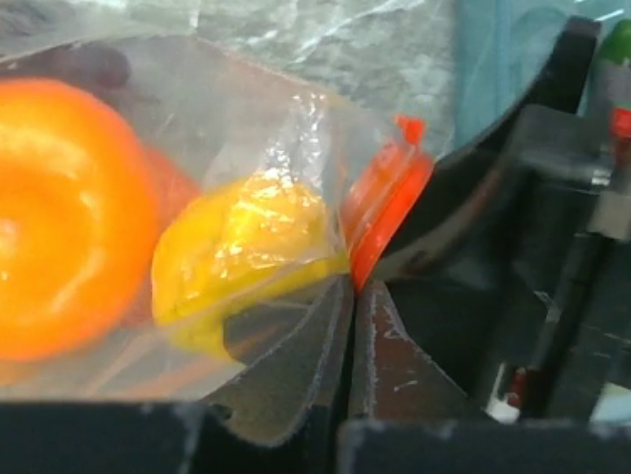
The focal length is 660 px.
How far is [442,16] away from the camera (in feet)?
1.346

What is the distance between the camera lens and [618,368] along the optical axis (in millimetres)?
150

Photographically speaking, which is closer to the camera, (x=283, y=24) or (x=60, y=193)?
(x=60, y=193)

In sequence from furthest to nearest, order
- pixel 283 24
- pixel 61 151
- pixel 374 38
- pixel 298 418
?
pixel 374 38 → pixel 283 24 → pixel 61 151 → pixel 298 418

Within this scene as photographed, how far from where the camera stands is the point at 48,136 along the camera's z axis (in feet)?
0.649

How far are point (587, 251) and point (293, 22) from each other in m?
0.269

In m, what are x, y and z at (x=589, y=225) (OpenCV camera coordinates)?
(0.055, -0.002, 0.127)

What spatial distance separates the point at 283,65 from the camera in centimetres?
36.1

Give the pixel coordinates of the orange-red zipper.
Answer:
[384,185]

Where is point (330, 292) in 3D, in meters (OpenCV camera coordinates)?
(0.003, 0.011, 0.132)

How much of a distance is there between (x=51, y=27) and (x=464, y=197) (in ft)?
0.684

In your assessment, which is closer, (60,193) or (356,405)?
(356,405)

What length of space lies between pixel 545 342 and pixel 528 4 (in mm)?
364

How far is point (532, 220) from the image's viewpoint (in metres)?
0.133

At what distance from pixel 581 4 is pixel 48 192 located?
1.376 feet

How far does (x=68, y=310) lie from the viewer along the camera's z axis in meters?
0.201

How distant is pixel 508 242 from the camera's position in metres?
0.140

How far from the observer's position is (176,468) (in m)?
0.035
